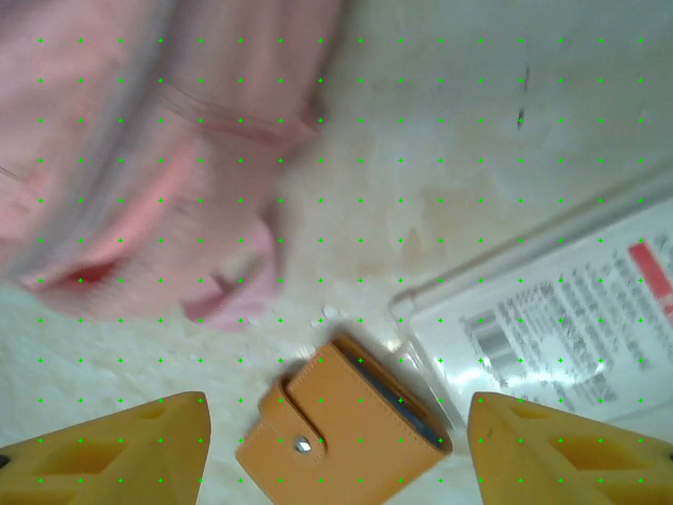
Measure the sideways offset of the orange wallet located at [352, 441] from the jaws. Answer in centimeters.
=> Looks like 0.8 cm right.
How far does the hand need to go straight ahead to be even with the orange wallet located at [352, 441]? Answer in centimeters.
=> That'd be 7.4 cm.
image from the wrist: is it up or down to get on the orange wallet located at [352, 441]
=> It has to go down to point at the orange wallet located at [352, 441].
